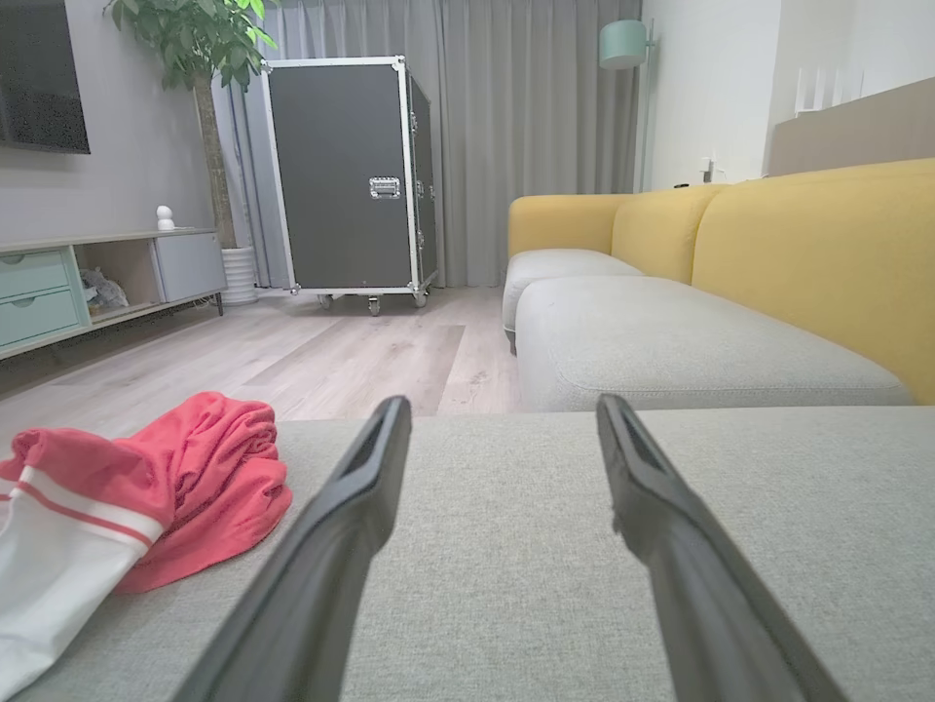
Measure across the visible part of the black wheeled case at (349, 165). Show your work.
Physical size ≈ 118.1 cm
Edges: (344, 58), (355, 295)
Size in pixels = √((355 - 344)² + (295 - 58)²) = 237 px
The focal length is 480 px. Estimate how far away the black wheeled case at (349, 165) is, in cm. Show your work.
Depth = focal length · physical size / size in pixels = 480 · 118.1 / 237 = 239.2 cm
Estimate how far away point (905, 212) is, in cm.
79.2
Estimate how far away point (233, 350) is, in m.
2.101
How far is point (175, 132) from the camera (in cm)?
281.1
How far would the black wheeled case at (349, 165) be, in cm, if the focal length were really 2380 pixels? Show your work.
Depth = focal length · physical size / size in pixels = 2380 · 118.1 / 237 = 1186.0 cm
